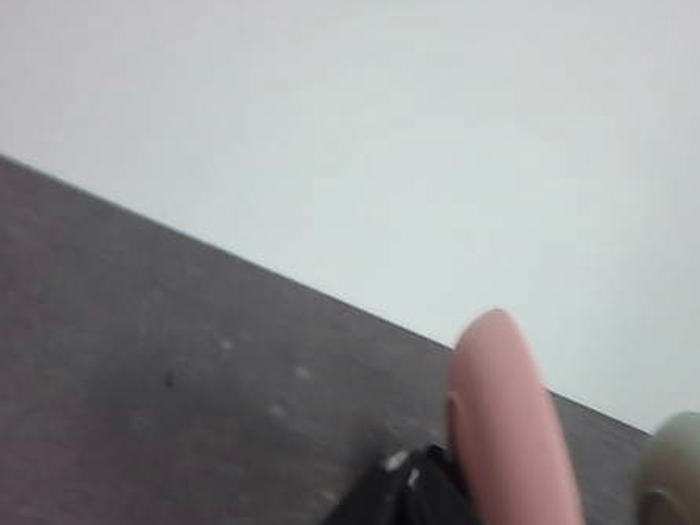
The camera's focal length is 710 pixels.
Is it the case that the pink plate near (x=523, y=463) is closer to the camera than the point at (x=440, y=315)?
yes
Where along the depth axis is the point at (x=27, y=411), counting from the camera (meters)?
0.395
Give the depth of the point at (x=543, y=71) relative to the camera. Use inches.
27.5
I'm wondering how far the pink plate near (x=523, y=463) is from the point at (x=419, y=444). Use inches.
11.1
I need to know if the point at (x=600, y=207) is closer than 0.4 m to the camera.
no
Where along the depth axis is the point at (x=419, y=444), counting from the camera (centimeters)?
55.8
